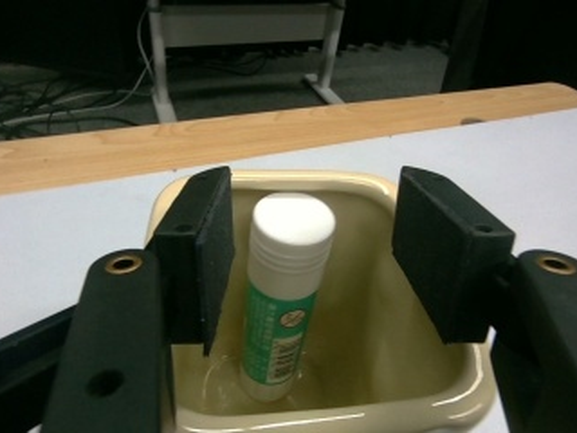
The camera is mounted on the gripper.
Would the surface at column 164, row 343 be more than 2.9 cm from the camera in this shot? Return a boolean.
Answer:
true
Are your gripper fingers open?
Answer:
Yes, they are open.
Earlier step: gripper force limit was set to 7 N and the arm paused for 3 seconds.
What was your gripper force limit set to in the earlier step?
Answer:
7 N
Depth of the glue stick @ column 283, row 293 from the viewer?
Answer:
About 12.6 cm.
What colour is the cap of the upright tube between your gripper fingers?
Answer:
White
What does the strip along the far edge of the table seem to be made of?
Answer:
It seems to be made of light-coloured wood.
